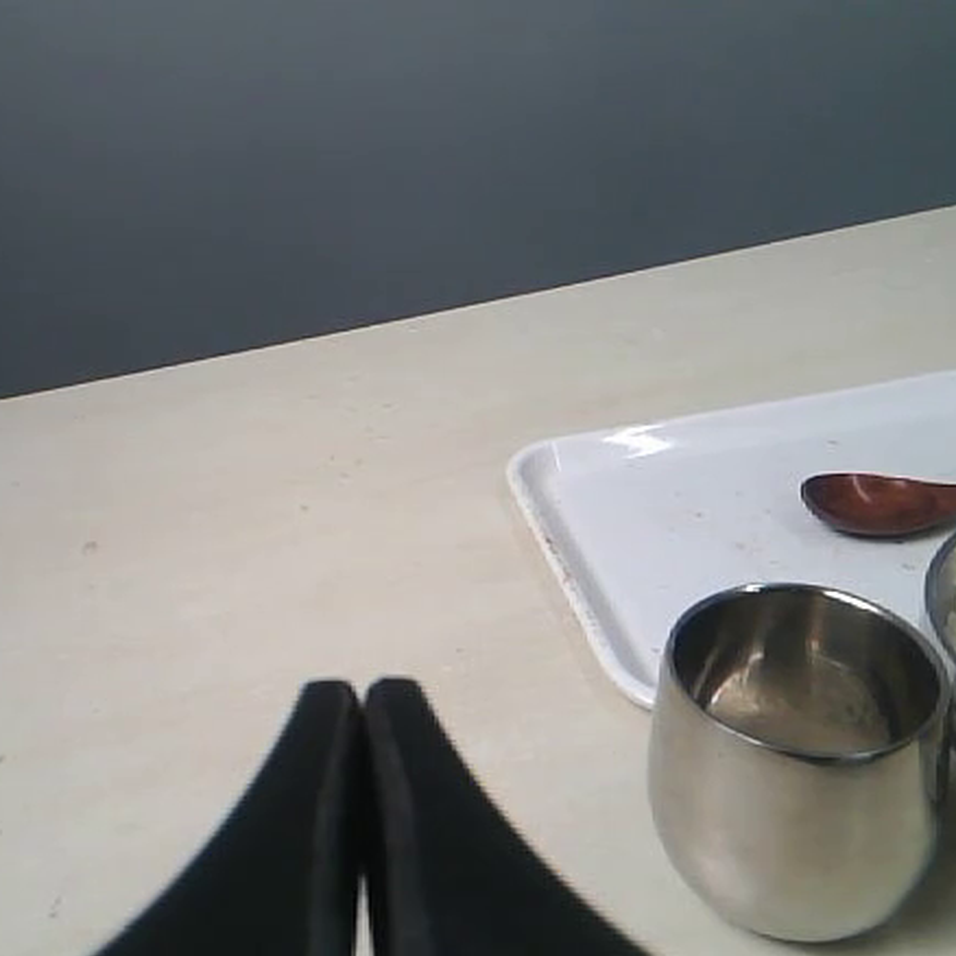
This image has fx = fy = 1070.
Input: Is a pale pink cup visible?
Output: no
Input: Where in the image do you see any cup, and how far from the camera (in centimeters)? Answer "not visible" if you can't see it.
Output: (799, 756), 27.1 cm
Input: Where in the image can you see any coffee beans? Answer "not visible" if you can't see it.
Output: not visible
